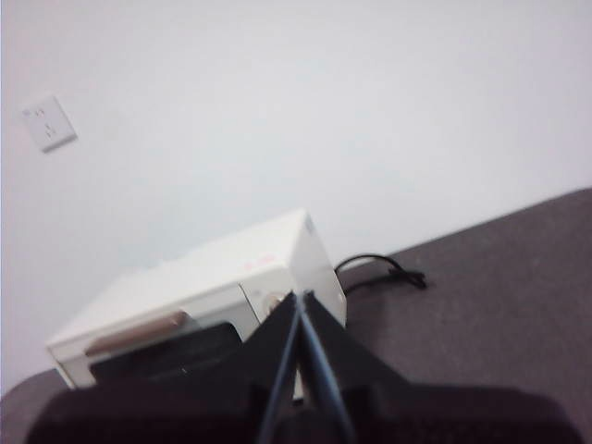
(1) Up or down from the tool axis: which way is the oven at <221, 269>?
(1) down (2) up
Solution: 1
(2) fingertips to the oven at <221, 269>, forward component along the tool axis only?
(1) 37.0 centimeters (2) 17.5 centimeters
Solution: 1
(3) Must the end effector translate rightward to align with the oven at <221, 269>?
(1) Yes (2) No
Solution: 2
